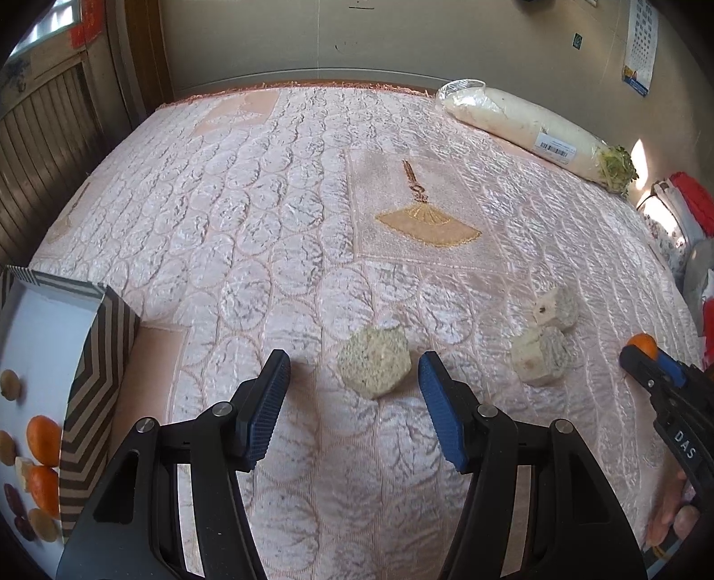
[INFO] farther from viewpoint the spot at pixel x=323, y=298 vs the pale chunk at x=373, y=367: The spot at pixel x=323, y=298.
[INFO] camera-nearest of the spot at pixel x=467, y=68 and the spot at pixel x=493, y=387: The spot at pixel x=493, y=387.
[INFO] the spot at pixel x=302, y=198 camera distance: 18.8 cm.
[INFO] closer to viewer the spot at pixel x=331, y=366 vs the spot at pixel x=270, y=394: The spot at pixel x=270, y=394.
